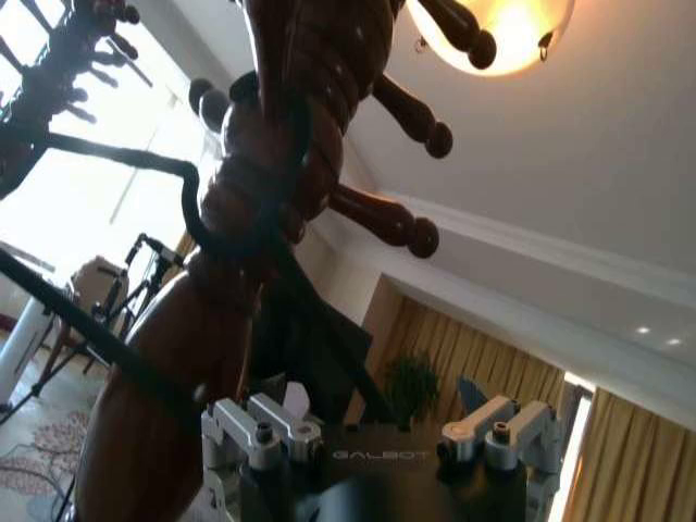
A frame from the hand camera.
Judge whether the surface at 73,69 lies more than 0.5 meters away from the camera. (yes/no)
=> yes
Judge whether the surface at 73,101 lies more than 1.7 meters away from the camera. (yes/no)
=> no
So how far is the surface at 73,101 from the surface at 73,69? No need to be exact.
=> roughly 2 inches
